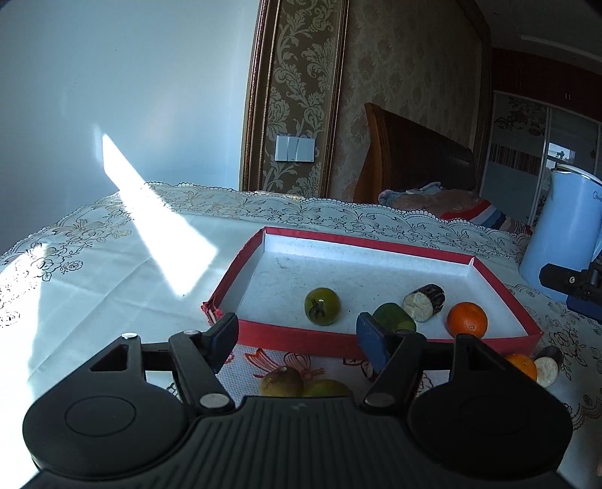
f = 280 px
Question: What depth does the camera see point 424,129 at?
1: 33.8 inches
2: 19.0 inches
3: 59.9 inches
4: 106.3 inches
Answer: 3

Question: Range to point 380,463?
1: 1.6 inches
2: 0.8 inches
3: 3.3 inches
4: 6.7 inches
Answer: 1

Question: Judging from the image, how far is point 131,58 from point 380,463?
1: 71.8 inches
2: 277.5 inches
3: 36.6 inches
4: 141.2 inches
Answer: 3

Question: depth of point 131,58
1: 22.1 inches
2: 31.4 inches
Answer: 1

Question: Tell me the distance between the camera and point 529,253.
1: 15.5 inches
2: 10.5 inches
Answer: 1

Question: I want to know how far point 451,270 is from the camera.
1: 25.6 inches
2: 14.4 inches
Answer: 2

